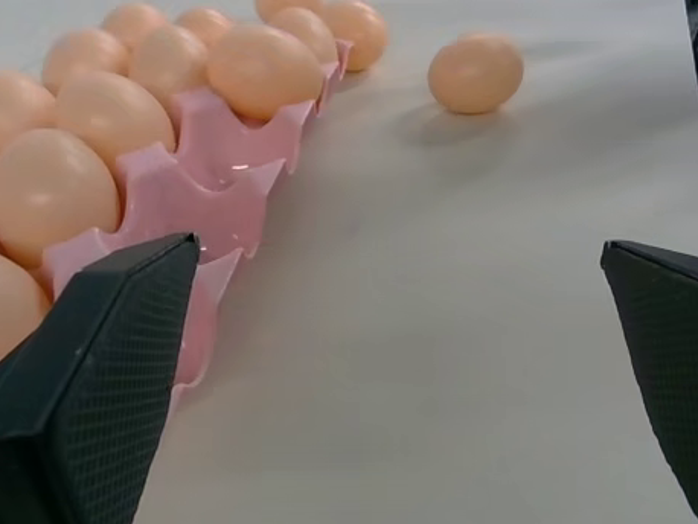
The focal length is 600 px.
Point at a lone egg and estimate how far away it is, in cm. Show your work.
Position in the image: (477, 75)
Edge pixels: (427, 74), (523, 74)
Span in pixels = 523 - 427 = 96 px
Actual span ~ 4.2 cm
Depth = focal length * actual span / span in pixels = 600 * 4.2 / 96 = 26.2 cm
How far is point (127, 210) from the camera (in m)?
0.182
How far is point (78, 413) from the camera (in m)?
0.061
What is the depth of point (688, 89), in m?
0.303
